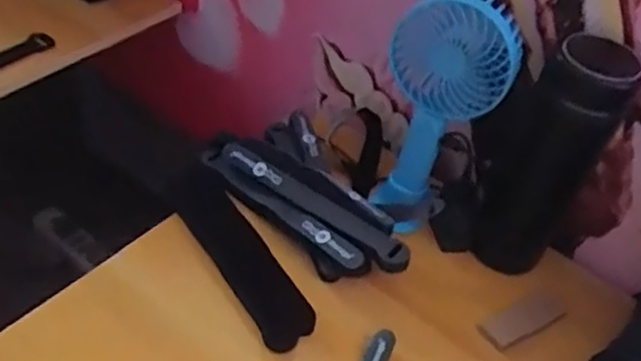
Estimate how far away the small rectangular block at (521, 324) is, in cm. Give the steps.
Edges: (487, 339), (561, 300)
Actual size: about 7.1 cm
Apparent size = sqrt((561 - 487)^2 + (339 - 300)^2) = 84 px
Focal length: about 680 px
Distance = focal length * actual size / apparent size = 680 * 7.1 / 84 = 57.5 cm
